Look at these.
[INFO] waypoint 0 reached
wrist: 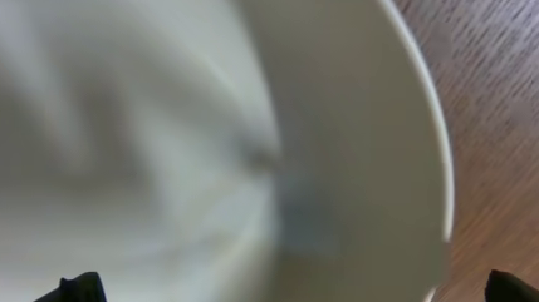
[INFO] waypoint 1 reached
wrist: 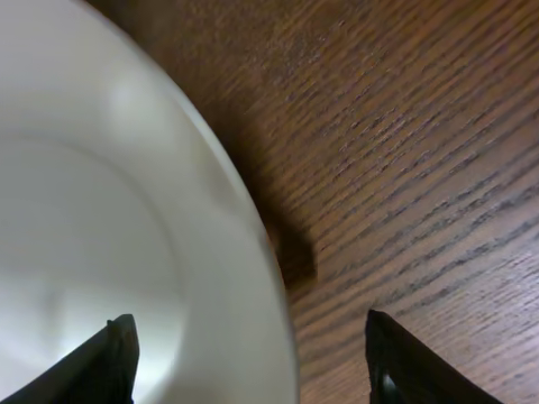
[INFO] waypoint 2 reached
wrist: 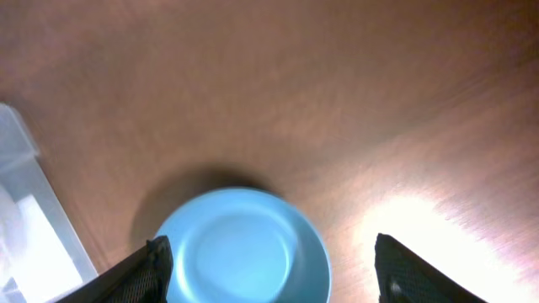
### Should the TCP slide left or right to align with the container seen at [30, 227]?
left

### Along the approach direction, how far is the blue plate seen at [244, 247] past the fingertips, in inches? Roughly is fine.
7 inches

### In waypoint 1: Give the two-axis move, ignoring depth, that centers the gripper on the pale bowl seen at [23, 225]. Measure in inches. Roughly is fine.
left: 3 inches, up: 0 inches

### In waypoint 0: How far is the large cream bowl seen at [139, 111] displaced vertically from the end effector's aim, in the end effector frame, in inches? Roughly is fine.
up: 1 inch

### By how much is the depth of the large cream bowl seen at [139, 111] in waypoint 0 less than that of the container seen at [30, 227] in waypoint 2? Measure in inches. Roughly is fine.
8 inches

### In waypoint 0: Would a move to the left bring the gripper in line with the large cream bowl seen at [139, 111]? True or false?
true

